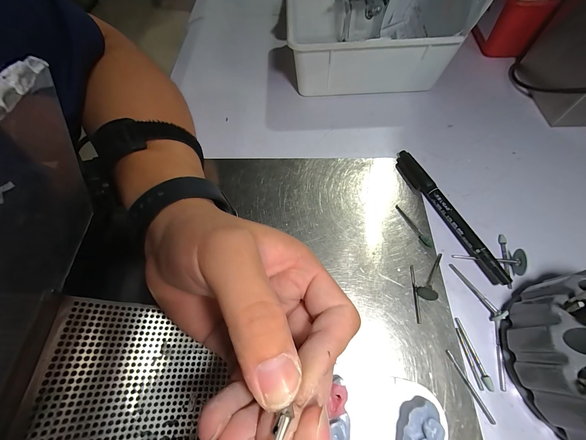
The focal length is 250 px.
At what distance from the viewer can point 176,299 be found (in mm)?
141

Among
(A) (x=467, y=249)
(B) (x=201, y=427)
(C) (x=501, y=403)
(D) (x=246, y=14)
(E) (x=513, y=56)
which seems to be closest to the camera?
(B) (x=201, y=427)

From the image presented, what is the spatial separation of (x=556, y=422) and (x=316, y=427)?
163 millimetres

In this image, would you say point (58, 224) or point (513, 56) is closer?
point (58, 224)

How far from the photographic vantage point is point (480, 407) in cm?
15.9

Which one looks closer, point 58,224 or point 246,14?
point 58,224

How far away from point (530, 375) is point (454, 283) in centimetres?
6.5

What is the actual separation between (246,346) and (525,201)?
10.99 inches

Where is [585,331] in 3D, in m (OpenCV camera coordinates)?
(0.151, 0.057, 0.130)

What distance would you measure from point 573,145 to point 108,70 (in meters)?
0.443

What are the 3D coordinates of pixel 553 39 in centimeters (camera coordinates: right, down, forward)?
(27.9, -19.3, 26.9)

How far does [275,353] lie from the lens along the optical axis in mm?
90

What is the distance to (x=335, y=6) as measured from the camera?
1.012 feet

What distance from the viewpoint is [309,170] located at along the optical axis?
0.247m

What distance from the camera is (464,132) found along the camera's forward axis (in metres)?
0.262

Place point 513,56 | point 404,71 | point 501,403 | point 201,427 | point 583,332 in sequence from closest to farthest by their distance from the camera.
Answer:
point 201,427 → point 583,332 → point 501,403 → point 404,71 → point 513,56

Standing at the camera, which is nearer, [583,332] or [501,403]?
[583,332]

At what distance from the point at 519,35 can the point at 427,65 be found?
0.131 m

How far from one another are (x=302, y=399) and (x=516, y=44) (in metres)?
0.428

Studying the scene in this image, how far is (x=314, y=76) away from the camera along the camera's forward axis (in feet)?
0.882

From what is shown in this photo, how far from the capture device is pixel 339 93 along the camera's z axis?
290 millimetres

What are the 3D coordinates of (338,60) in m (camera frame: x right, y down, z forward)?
(0.044, -0.158, 0.248)

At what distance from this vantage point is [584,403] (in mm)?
123
